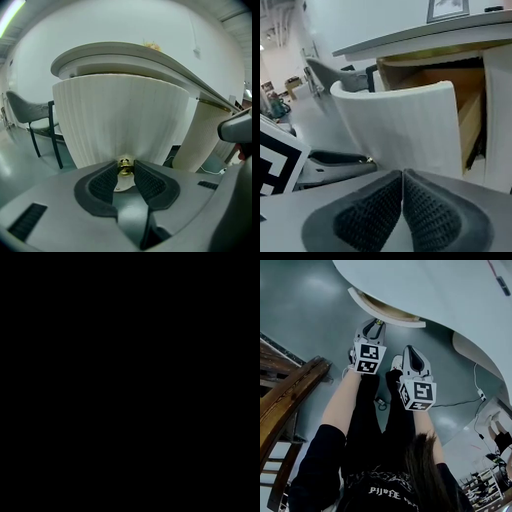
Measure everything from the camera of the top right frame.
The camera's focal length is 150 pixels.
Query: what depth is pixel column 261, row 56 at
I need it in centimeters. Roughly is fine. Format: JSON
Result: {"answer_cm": 377}
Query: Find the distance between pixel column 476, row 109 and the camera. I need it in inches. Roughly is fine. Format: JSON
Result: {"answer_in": 9}
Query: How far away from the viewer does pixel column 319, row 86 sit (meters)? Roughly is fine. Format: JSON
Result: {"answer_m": 3.76}
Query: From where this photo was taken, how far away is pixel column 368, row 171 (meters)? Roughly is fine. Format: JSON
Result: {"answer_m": 0.22}
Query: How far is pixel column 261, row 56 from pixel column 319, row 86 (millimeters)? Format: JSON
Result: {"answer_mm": 2319}
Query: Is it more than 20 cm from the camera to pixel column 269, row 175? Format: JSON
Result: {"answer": false}
